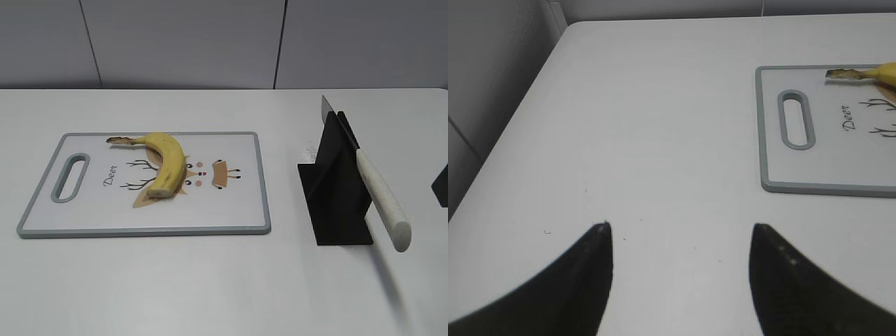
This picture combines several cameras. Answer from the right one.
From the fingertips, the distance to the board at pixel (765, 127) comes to 36.4 cm.
